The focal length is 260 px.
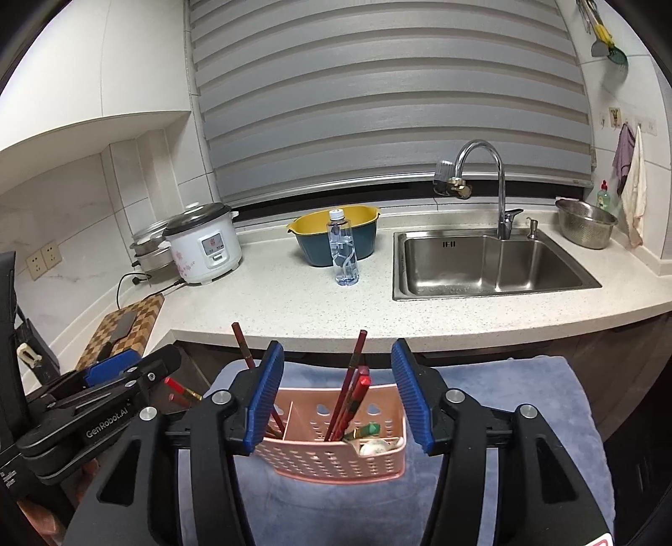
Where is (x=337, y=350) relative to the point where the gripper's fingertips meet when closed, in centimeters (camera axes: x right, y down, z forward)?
(-0.1, 9.5, 35.8)

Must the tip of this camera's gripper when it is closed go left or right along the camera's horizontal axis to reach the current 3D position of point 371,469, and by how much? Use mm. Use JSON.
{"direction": "right", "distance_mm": 38}

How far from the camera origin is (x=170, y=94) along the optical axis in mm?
676

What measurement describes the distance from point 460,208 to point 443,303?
538 mm

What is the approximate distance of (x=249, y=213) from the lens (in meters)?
1.121

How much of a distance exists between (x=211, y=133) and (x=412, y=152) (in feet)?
2.770

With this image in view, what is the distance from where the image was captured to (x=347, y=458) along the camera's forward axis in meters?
0.222

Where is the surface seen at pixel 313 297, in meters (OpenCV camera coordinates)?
(-0.056, 0.037, 0.609)

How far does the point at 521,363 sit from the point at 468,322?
0.439ft

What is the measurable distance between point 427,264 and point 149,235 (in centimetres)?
102.4

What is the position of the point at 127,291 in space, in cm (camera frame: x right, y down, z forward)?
(-94.7, 4.3, 89.3)

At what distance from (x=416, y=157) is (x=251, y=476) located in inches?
39.71

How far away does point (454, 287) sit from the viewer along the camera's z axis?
2.863ft

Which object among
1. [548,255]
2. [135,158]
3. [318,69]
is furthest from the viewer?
[135,158]

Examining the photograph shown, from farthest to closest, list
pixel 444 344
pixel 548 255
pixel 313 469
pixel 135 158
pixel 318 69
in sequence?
pixel 135 158 > pixel 318 69 > pixel 548 255 > pixel 444 344 > pixel 313 469

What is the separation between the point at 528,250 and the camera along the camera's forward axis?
2.393 feet

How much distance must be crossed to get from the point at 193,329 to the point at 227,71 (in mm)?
1017

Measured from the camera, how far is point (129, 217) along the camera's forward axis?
850 millimetres

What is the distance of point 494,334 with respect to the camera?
403mm

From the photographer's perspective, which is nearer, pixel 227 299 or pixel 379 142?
pixel 227 299

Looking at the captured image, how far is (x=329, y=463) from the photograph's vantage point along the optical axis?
0.761ft

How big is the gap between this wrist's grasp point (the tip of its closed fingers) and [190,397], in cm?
16.9

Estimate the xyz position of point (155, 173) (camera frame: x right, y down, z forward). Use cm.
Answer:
(-81.5, -48.8, 88.0)

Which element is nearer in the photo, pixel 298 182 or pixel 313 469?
pixel 313 469

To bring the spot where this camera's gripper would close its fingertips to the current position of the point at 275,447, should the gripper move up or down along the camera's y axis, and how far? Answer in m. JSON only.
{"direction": "down", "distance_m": 0.138}

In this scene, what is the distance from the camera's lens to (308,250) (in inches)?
28.47

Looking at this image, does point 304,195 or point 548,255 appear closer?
point 548,255
